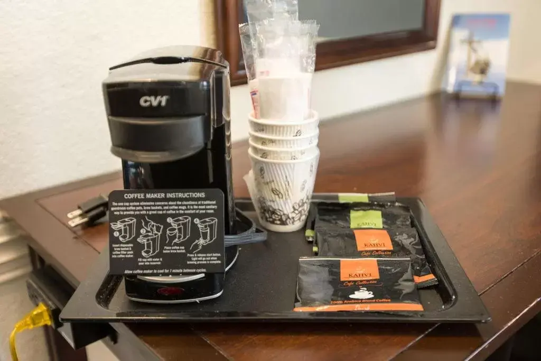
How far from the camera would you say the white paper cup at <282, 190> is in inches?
From where the picture was taken, the white paper cup at <282, 190> is about 33.8 inches away.
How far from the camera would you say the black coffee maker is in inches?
From where the picture was taken, the black coffee maker is about 27.0 inches away.
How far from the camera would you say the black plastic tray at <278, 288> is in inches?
From where the picture was taken, the black plastic tray at <278, 288> is about 30.2 inches away.
